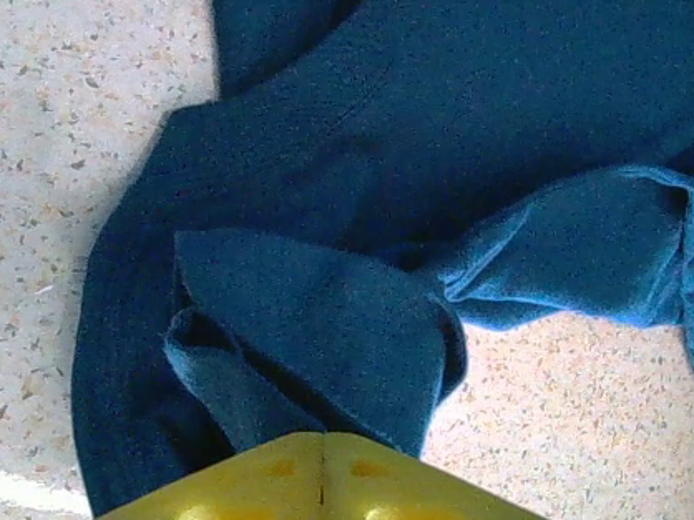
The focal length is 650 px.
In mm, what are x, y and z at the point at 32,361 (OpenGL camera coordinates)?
(-100, -32, -202)

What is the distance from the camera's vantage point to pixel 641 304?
308mm

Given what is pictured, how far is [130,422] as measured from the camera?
20.6 cm

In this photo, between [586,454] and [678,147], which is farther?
[586,454]

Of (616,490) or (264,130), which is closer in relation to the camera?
(264,130)

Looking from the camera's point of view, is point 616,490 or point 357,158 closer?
point 357,158

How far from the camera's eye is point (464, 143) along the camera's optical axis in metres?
0.261

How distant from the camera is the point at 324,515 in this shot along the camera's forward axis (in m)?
0.068

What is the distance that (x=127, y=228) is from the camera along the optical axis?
204mm

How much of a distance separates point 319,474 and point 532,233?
0.678ft

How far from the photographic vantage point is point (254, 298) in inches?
6.14

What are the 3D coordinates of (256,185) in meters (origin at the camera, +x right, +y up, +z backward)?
(-0.031, 0.026, -0.221)

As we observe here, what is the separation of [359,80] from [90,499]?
0.551 feet

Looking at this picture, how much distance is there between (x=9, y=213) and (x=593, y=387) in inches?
10.83

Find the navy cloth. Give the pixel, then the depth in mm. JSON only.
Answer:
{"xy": [480, 82], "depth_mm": 259}

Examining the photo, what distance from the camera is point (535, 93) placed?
273 mm

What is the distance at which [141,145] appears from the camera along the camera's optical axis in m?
0.206

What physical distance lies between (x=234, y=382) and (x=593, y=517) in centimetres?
28.0
